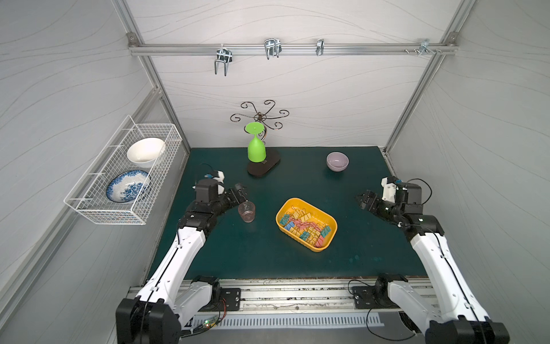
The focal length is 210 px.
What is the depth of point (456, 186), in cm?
79.8
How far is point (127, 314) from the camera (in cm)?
38.0
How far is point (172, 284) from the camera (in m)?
0.43
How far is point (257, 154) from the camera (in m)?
0.93
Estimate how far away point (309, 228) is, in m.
0.90
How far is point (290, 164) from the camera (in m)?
1.16
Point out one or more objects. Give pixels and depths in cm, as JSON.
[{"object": "metal loop hook", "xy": [273, 46], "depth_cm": 78.2}, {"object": "dark metal cup stand", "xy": [273, 158], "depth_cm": 118.3}, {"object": "green plastic goblet", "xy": [257, 148], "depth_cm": 91.4}, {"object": "small metal hook", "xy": [319, 50], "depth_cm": 80.0}, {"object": "metal double hook", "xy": [224, 56], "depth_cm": 80.3}, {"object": "metal bracket hook", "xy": [424, 47], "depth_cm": 78.7}]
